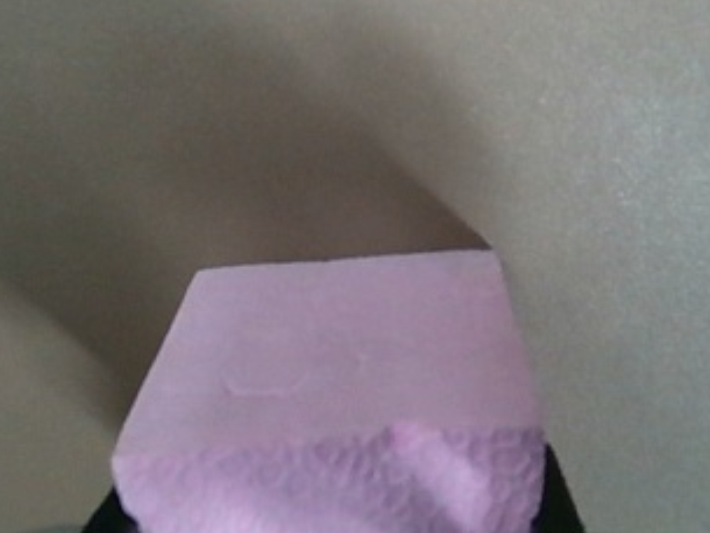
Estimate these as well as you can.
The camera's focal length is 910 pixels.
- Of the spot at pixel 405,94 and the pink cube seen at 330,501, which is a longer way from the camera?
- It's the spot at pixel 405,94.
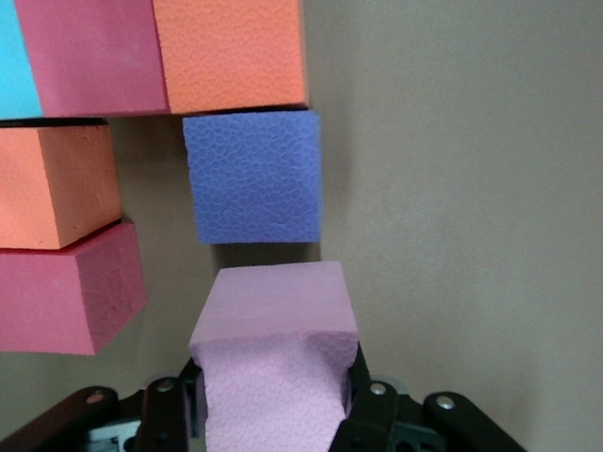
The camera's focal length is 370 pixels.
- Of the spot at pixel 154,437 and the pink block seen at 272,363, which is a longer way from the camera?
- It's the pink block seen at 272,363.
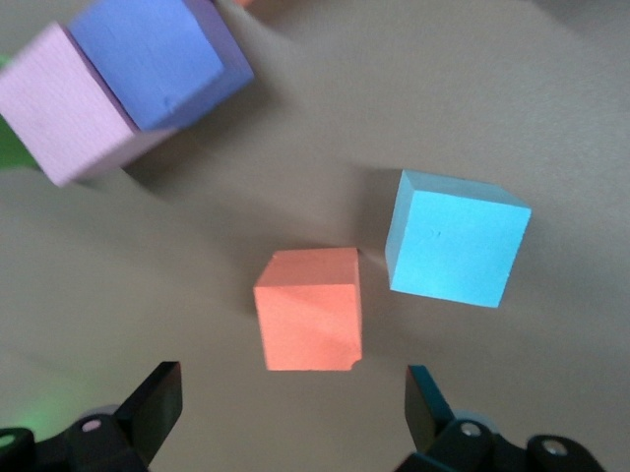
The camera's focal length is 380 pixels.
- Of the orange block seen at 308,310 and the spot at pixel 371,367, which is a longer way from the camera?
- It's the spot at pixel 371,367.
